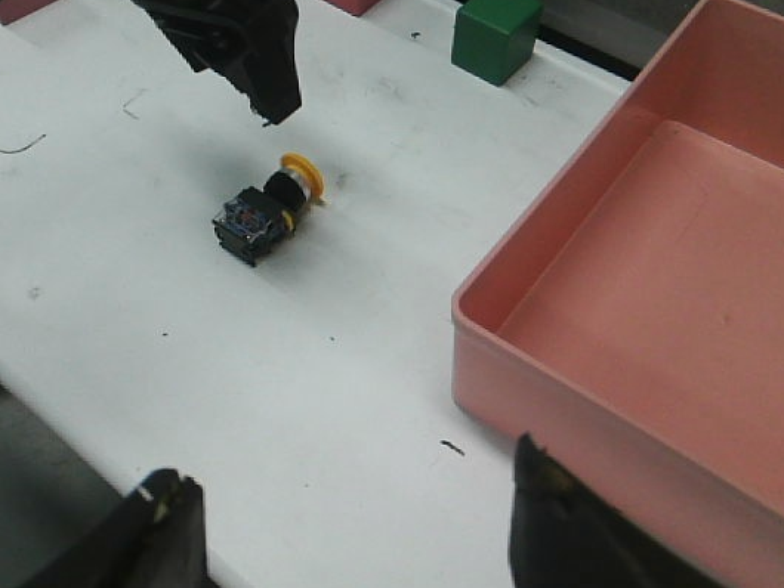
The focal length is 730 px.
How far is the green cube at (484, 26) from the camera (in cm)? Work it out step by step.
Real span ~ 6.7 cm
Edge pixels: (457, 13), (531, 50)
Apparent span = sqrt((531 - 457)**2 + (50 - 13)**2) = 83 px
Depth = focal length * real span / apparent span = 730 * 6.7 / 83 = 58.9 cm
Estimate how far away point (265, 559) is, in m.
0.387
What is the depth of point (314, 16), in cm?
62.9
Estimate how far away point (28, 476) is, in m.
1.206
